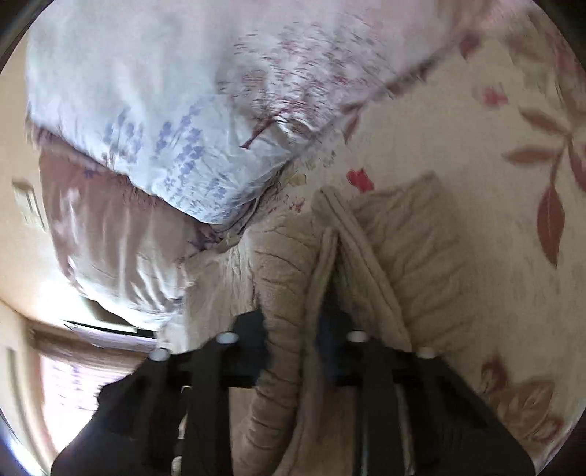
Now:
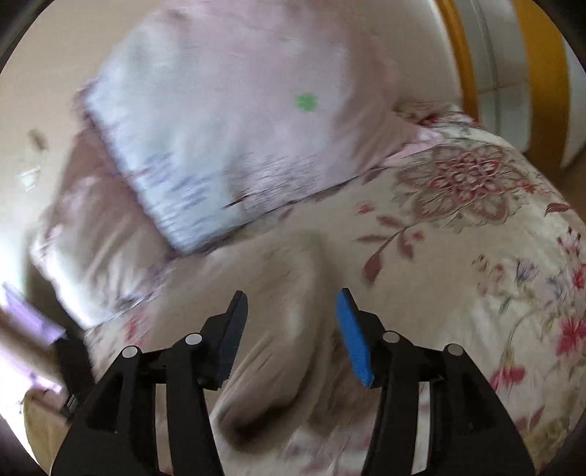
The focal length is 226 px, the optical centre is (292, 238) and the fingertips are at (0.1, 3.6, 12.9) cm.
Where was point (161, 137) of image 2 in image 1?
[109, 95]
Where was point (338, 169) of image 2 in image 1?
[420, 32]
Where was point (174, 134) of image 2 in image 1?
[116, 80]
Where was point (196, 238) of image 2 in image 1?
[224, 204]
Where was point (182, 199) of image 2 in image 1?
[176, 159]
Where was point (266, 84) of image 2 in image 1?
out of view
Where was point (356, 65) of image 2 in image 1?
out of view
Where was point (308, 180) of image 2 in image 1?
[373, 58]
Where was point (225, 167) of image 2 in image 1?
[217, 74]
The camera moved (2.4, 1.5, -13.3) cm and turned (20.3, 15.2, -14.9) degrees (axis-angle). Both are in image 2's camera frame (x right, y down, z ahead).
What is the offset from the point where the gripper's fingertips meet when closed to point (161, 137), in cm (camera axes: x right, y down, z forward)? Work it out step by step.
Same point in image 1: (109, 95)
Lens distortion: too large to triangulate
Depth by eye ≈ 24.1 cm
Right of the camera ≈ -17.3 cm
Down from the camera ≈ -13.3 cm
Offset = (right, down, depth) − fingertips = (-17.3, -13.3, 24.1) − (0.1, 3.6, 12.9) = (-17.4, -16.9, 11.2) cm
Between the fingers? no
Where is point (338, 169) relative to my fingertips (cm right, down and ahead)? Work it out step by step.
Same point in image 1: (420, 32)
Lens distortion: too large to triangulate
Depth by eye ≈ 27.5 cm
Right of the camera ≈ 5.9 cm
Down from the camera ≈ -8.8 cm
Offset = (right, down, depth) − fingertips = (5.9, -8.8, 27.5) − (0.1, 3.6, 12.9) = (5.8, -12.4, 14.6) cm
Between the fingers? no
